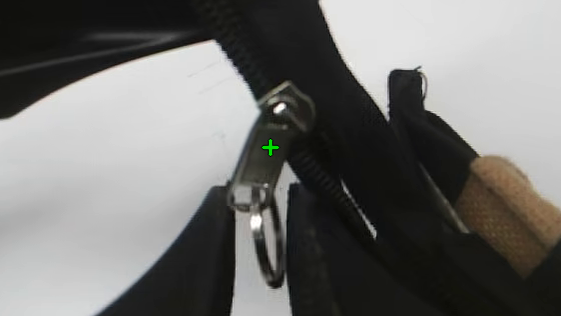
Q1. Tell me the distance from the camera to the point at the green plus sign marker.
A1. 0.105 m

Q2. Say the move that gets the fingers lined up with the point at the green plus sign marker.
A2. Right: 0.002 m and up: 0.025 m

